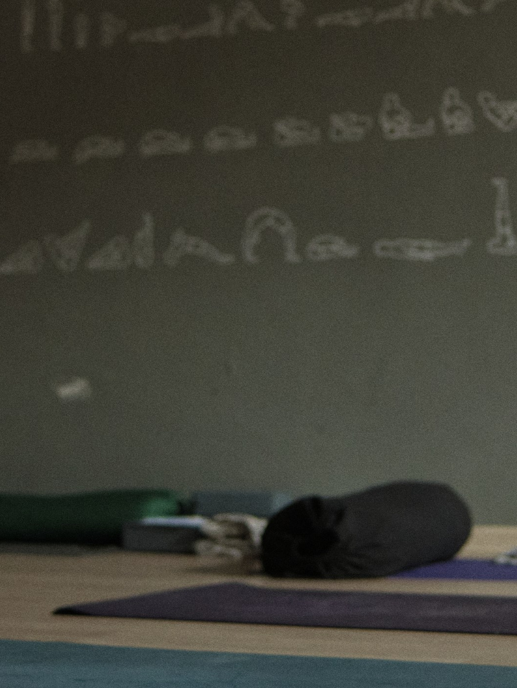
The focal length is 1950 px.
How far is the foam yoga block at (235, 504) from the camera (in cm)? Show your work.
Edges: (191, 503), (288, 502)
Physical size ≈ 26.5 cm
Apparent size = √((288 - 191)² + (503 - 502)²) = 97 px
Depth = focal length · physical size / apparent size = 1950 · 26.5 / 97 = 532.7 cm
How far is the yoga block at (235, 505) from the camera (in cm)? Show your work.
Edges: (191, 503), (287, 503)
Physical size ≈ 26.4 cm
Apparent size = 287 - 191 = 96 px
Depth = focal length · physical size / apparent size = 1950 · 26.4 / 96 = 536.2 cm
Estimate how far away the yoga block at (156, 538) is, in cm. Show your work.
Edges: (121, 535), (200, 535)
Physical size ≈ 20.9 cm
Apparent size = 200 - 121 = 79 px
Depth = focal length · physical size / apparent size = 1950 · 20.9 / 79 = 515.9 cm
